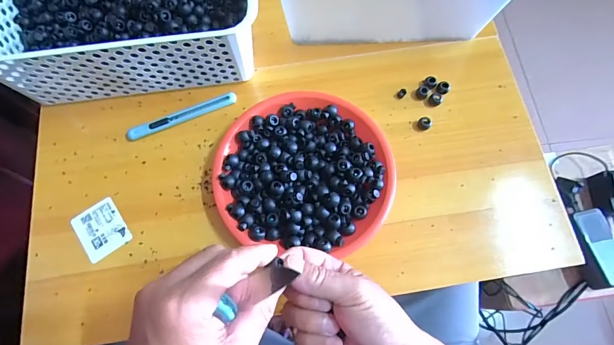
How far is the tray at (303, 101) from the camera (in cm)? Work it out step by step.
Opposite edges: (211, 175), (396, 175)
True span across the view ≈ 20.9 cm
Span in the image = 396 − 211 = 185 px
Focal length ≈ 360 px
Depth = focal length × true span ÷ span in the image = 360 × 20.9 ÷ 185 = 40.7 cm
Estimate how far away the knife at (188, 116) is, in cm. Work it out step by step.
Opposite edges: (126, 136), (237, 97)
True span across the view ≈ 14.5 cm
Span in the image = √((237 − 126)² + (136 − 97)²) = 118 px
Depth = focal length × true span ÷ span in the image = 360 × 14.5 ÷ 118 = 44.2 cm
